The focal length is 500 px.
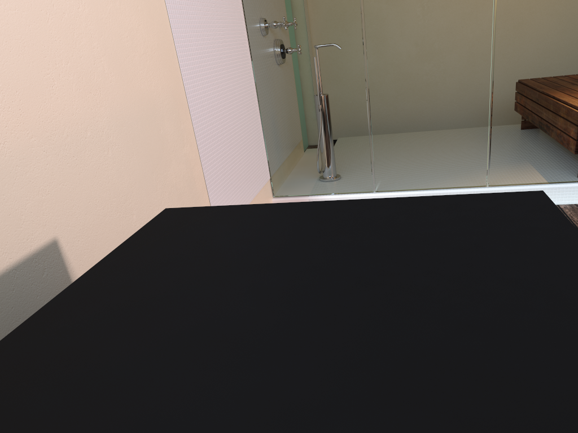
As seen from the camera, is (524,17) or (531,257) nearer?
(531,257)

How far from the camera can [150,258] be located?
88 cm

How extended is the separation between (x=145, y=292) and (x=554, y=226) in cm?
65

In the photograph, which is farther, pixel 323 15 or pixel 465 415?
pixel 323 15

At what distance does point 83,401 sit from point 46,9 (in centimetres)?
112

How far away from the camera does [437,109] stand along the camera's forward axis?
2907 millimetres

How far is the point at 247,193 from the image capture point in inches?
110

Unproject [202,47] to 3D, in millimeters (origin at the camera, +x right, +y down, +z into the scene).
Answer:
(-390, -856, 2264)

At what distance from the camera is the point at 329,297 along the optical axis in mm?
679

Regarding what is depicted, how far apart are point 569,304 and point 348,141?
2.58 metres

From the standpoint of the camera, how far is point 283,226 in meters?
0.95

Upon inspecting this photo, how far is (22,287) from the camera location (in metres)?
1.14

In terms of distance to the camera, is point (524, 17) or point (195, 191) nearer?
point (195, 191)

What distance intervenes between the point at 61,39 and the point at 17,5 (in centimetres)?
15

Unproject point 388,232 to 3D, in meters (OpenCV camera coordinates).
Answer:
(0.17, -0.01, 0.87)

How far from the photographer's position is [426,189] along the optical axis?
312cm

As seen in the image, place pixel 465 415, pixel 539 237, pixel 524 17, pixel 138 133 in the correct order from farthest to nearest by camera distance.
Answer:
pixel 524 17, pixel 138 133, pixel 539 237, pixel 465 415

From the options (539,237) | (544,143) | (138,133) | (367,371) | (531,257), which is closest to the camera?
(367,371)

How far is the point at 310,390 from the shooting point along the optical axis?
1.68 feet

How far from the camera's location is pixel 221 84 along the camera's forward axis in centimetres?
248

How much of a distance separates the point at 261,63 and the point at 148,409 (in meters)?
2.76

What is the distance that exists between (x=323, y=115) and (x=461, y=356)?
2.66m

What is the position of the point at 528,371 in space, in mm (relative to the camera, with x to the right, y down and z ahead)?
(238, 135, 498)
